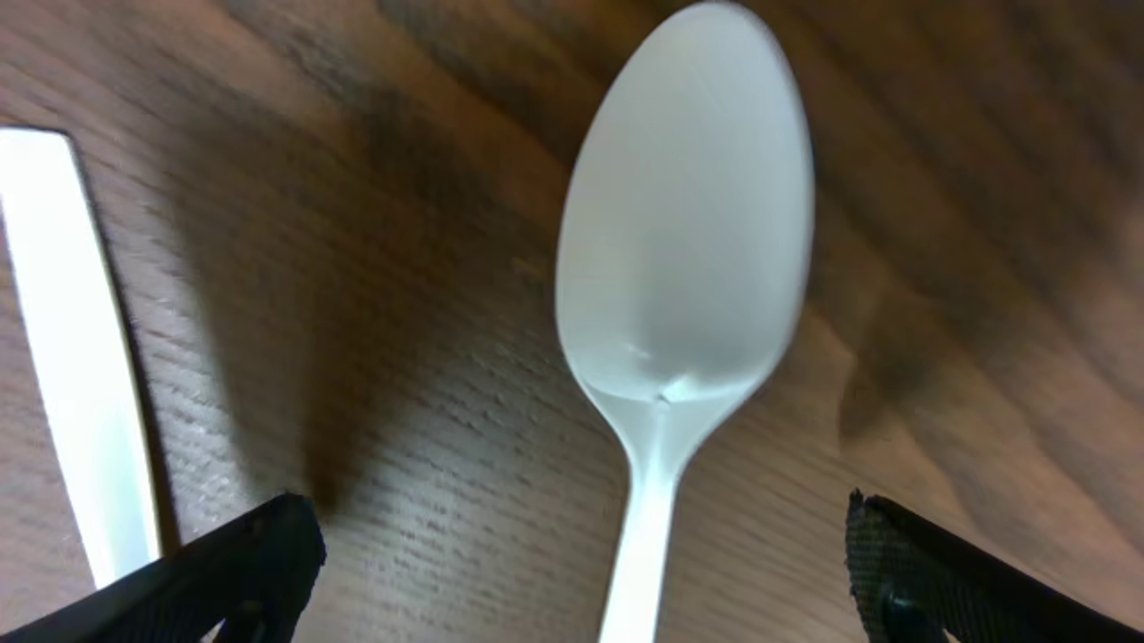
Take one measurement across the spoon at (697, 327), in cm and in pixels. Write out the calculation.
True size: about 3.9 cm
Edge pixels: (556, 304), (787, 343)
Size in the image = sqrt((787 - 556)^2 + (343 - 304)^2) = 234 px
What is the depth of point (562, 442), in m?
0.10
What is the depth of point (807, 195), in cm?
8.8
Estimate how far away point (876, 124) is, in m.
0.09
